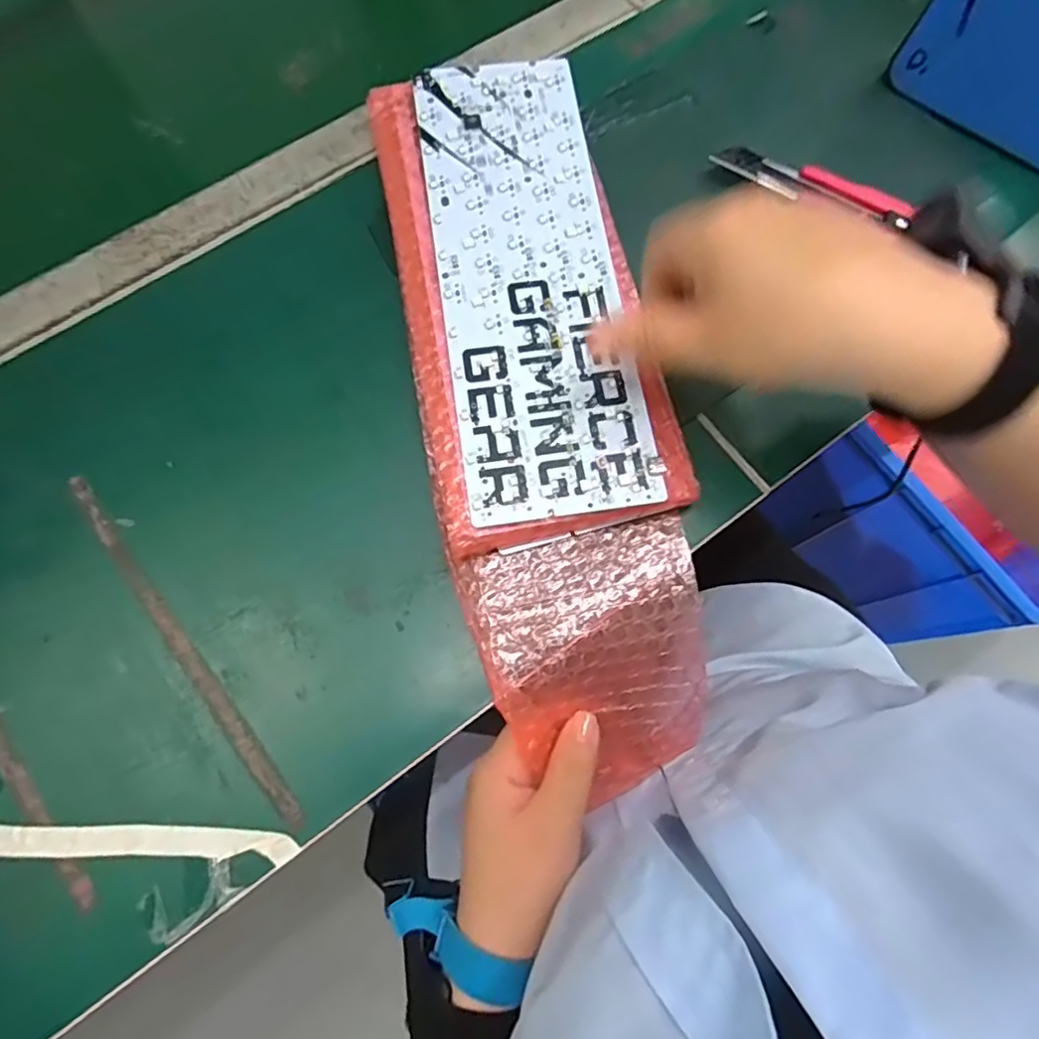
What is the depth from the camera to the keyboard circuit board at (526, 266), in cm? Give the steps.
Opposite edges: (500, 64), (571, 517)
True span parallel to the image plane: about 24.4 cm
Span in the image = sqrt((571 - 500)^2 + (517 - 64)^2) = 459 px
Focal length: about 620 px
Distance = focal length * true span / span in the image = 620 * 24.4 / 459 = 33.0 cm
